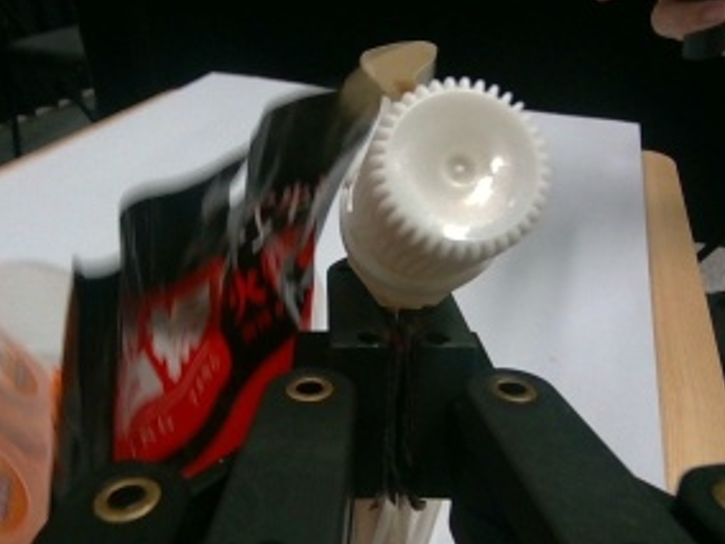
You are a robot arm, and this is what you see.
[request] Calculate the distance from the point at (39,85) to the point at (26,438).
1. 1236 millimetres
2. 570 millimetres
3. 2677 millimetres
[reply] 3. 2677 millimetres
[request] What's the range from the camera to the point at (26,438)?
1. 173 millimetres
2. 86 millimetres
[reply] 1. 173 millimetres
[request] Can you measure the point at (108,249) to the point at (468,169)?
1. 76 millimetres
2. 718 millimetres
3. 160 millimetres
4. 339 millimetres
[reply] 4. 339 millimetres
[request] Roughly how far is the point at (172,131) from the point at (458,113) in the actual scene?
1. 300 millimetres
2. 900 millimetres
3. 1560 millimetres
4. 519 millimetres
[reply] 4. 519 millimetres
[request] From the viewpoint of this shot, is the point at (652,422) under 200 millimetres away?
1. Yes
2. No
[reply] 2. No
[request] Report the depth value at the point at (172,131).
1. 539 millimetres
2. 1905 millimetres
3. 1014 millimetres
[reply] 1. 539 millimetres
